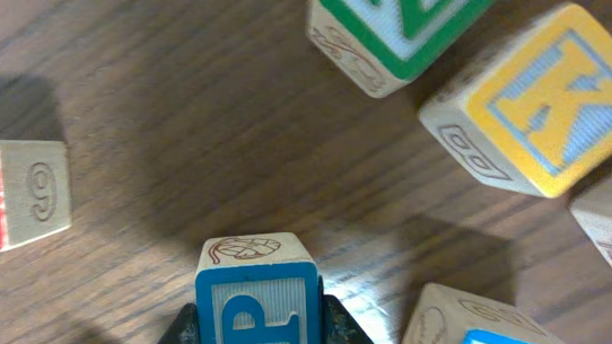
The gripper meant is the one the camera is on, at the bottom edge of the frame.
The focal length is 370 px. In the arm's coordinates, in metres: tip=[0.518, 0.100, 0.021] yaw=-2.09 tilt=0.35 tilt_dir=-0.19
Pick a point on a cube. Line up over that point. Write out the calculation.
Cube: at (258, 280)
Spot straight below the gripper: (252, 335)
Error right in the image ~ 0.002 m
Error up in the image ~ 0.016 m
Image right, in the arm's axes = (cos(yaw), sin(yaw)) = (cos(-2.09), sin(-2.09)) = (-0.496, -0.868)
Image up, in the arm's axes = (-sin(yaw), cos(yaw)) = (0.868, -0.496)
Move = error right * image right + error up * image up = 0.002 * (-0.496, -0.868) + 0.016 * (0.868, -0.496) = (0.013, -0.010) m
Goal = tip + move = (0.518, 0.100) + (0.013, -0.010) = (0.531, 0.090) m
Length of the move = sqrt(0.013**2 + (-0.010)**2) = 0.016 m
Already lined up (within 0.02 m)? 0.016 < 0.02, so yes
